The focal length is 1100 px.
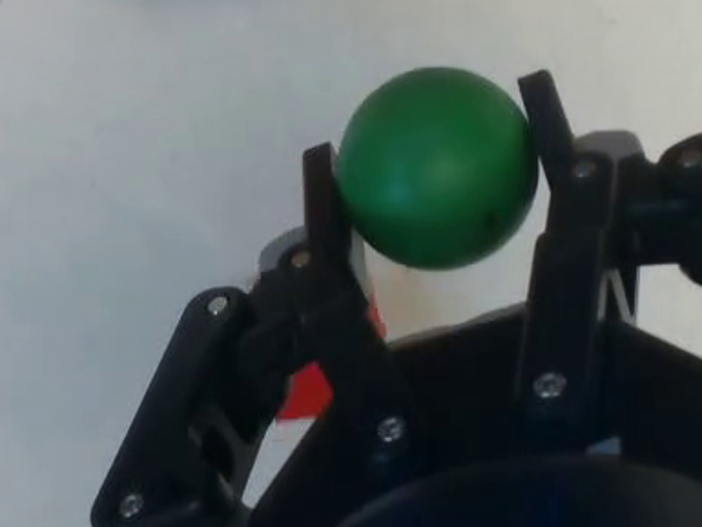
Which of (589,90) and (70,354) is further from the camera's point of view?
(70,354)

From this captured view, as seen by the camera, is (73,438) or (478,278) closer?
(478,278)

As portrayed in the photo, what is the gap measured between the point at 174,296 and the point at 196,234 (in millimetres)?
38

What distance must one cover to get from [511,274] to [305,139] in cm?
11.1

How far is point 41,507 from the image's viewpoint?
61.4cm

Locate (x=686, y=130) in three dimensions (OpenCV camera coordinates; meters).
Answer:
(0.131, -0.052, 0.445)

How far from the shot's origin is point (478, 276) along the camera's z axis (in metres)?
0.49

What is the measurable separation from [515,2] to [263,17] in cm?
9.5

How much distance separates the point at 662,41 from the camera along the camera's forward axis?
0.42 metres

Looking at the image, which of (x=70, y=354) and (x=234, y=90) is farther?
(x=70, y=354)

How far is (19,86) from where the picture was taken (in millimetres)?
456

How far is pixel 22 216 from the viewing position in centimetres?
49.5

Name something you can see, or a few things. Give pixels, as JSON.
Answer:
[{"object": "green ball", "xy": [436, 165]}]

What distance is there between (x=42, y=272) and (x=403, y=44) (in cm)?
20.3

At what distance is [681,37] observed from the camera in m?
0.42

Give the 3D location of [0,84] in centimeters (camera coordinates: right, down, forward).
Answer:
(-14.4, -7.3, 45.6)

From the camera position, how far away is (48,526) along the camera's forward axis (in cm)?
62.4

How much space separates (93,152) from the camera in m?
0.47
